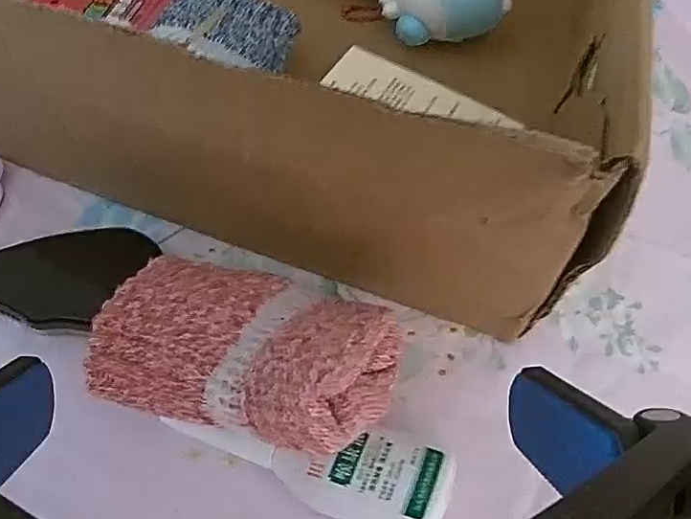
[request] If you measured the pink knit roll at x=204, y=344 with a tape, what would you get along its longest side?
[reply] 87 millimeters.
[request] The cardboard box at x=464, y=223 — depth?
[reply] 184 millimeters.
[request] I'd like the distance from the camera to the pink knit roll at x=204, y=344.
[reply] 189 millimeters.
